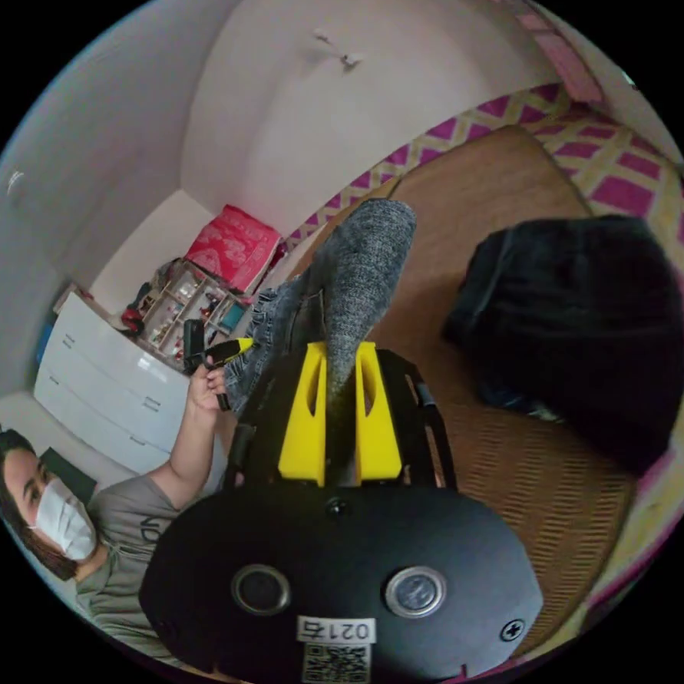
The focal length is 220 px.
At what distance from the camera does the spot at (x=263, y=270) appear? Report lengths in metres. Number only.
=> 2.613
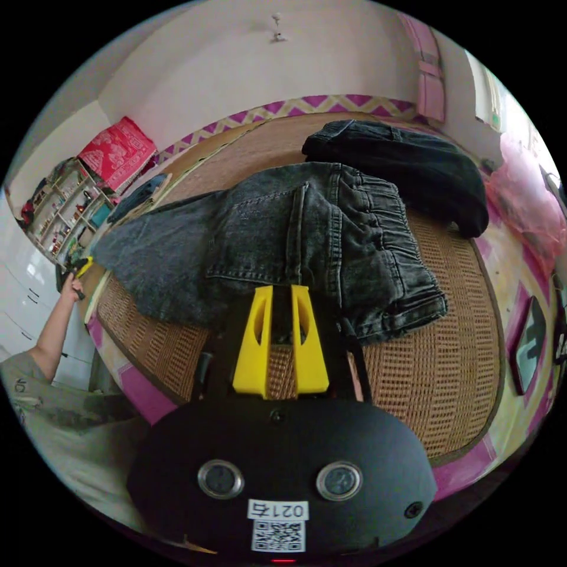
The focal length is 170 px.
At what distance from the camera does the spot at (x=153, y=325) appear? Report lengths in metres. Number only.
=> 0.256
